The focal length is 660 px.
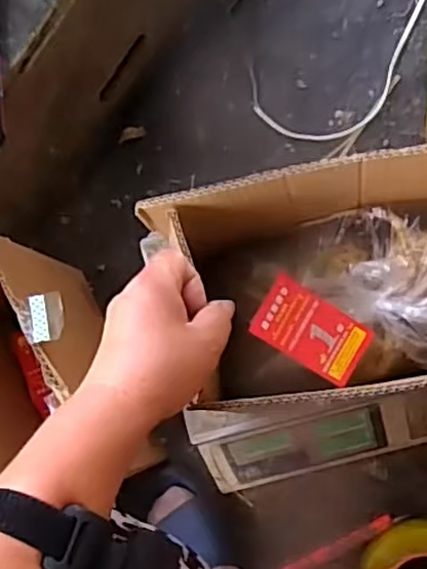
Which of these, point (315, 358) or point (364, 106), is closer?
point (315, 358)

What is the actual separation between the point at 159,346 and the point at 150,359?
0.010m

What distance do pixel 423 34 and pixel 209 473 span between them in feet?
1.824

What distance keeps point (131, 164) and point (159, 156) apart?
0.036 metres

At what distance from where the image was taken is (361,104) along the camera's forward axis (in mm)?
788

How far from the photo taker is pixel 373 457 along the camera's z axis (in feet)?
2.342

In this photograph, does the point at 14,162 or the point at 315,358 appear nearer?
the point at 315,358

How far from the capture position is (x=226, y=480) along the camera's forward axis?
0.724 meters

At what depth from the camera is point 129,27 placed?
0.761 m

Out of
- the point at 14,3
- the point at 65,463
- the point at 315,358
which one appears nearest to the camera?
the point at 65,463

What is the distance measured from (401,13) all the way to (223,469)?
21.97 inches

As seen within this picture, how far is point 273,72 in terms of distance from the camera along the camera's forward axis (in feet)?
2.665

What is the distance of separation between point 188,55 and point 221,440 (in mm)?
458

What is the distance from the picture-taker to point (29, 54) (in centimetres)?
67.7

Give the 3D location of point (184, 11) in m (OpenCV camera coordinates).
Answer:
(-0.032, -0.306, 0.804)

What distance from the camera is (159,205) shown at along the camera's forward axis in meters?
0.458

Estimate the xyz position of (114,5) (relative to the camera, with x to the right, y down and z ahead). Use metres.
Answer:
(-0.100, -0.281, 0.726)

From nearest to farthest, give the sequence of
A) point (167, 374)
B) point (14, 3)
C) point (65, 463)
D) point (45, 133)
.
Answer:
1. point (65, 463)
2. point (167, 374)
3. point (14, 3)
4. point (45, 133)

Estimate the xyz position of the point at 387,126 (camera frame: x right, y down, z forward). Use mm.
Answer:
(200, -178, 777)

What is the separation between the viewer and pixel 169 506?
0.728 meters

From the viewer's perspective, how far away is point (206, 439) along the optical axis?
0.678 m

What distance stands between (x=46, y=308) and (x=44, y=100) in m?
0.243

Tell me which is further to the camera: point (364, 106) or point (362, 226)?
point (364, 106)
